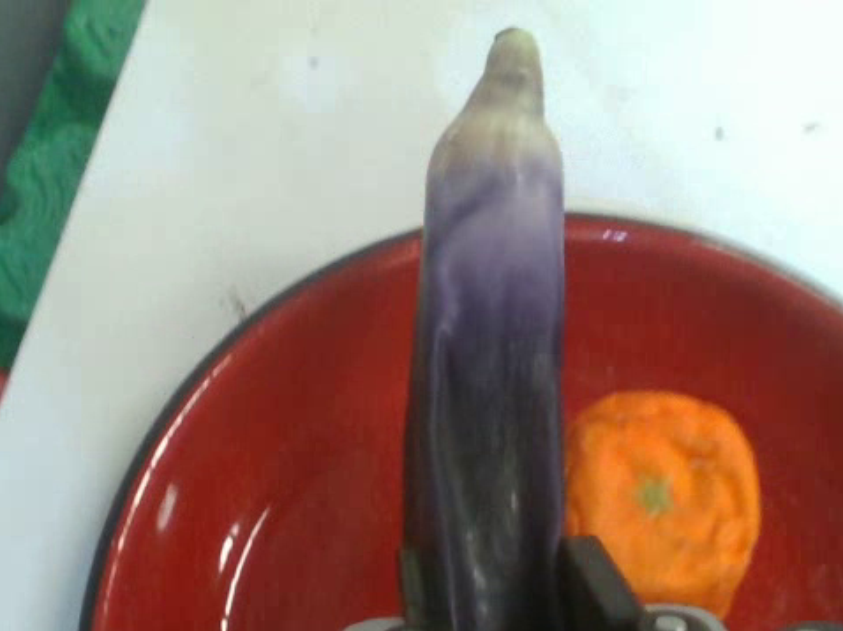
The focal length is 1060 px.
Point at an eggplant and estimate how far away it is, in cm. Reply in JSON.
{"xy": [485, 494], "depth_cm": 17.4}
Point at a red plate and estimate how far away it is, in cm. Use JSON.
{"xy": [254, 533], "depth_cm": 30.0}
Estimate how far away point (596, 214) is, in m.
0.298
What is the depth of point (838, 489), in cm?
29.8
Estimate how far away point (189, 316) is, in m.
0.325
